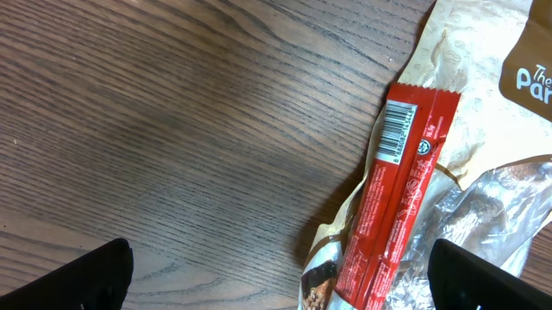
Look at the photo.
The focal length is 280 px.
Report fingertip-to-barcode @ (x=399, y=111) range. 10.2 cm
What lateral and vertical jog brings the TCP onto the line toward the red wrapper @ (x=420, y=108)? Right 7.5 cm, up 3.1 cm
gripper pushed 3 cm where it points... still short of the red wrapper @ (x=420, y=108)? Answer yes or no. Yes
